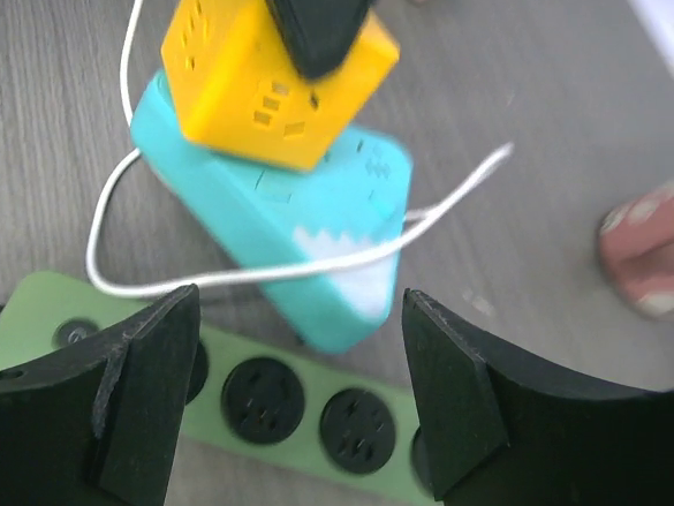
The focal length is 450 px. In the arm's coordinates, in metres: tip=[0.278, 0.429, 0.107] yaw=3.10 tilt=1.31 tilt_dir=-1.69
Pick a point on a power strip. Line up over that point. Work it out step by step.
Power strip: at (271, 406)
Going straight down, the gripper lands at: (260, 339)
Error right in the image ≈ 0.006 m
Error up in the image ≈ -0.028 m
Image right, in the arm's axes = (cos(yaw), sin(yaw)) = (cos(3.10), sin(3.10)) = (-0.999, 0.042)
Image up, in the arm's axes = (-sin(yaw), cos(yaw)) = (-0.042, -0.999)
Move = error right · image right + error up · image up = 0.006 · (-0.999, 0.042) + (-0.028) · (-0.042, -0.999) = (-0.005, 0.028) m
Goal = tip + move = (0.278, 0.429) + (-0.005, 0.028) = (0.273, 0.457) m
Length of the move = √((-0.005)² + 0.028²) = 0.028 m
Lined up to begin with (within 0.02 m)? 0.028 ≥ 0.02, so no
